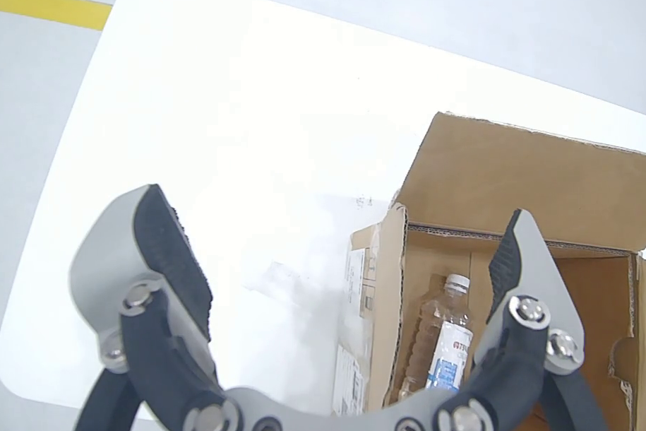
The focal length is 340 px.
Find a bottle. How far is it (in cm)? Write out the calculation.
Location: (436, 362)
Edge pixels: (416, 334), (468, 346)
Size in the image = √((468 - 416)² + (346 - 334)²) = 53 px
Actual size ≈ 6.4 cm
Distance = focal length × actual size / size in the image = 340 × 6.4 / 53 = 41.1 cm
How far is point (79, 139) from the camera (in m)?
0.425
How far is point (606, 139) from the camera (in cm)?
59.3
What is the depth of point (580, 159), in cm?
26.5
